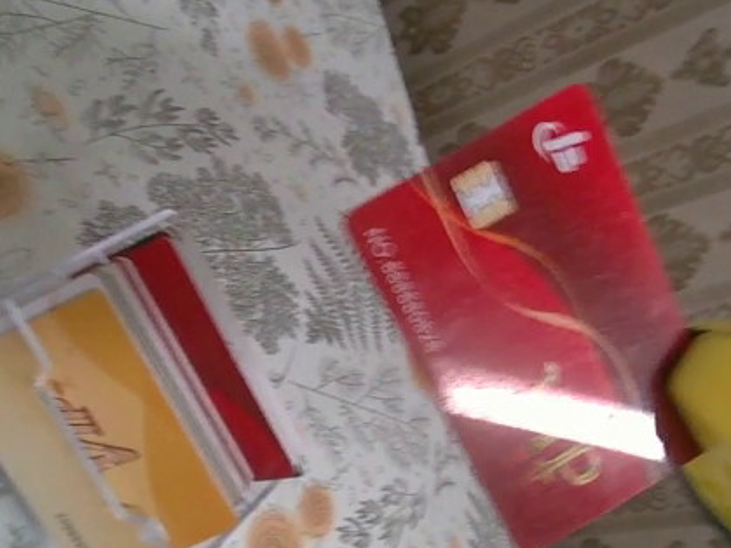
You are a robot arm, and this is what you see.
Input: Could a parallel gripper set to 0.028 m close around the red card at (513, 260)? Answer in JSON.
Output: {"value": false}
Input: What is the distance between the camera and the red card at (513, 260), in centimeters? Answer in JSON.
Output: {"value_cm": 13.2}
